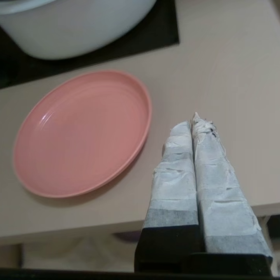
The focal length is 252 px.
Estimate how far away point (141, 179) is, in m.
0.294
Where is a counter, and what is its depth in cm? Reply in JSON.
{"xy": [251, 116], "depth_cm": 30.0}
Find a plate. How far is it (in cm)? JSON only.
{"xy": [82, 132], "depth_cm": 35.5}
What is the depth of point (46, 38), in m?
0.403
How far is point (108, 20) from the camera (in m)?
0.401
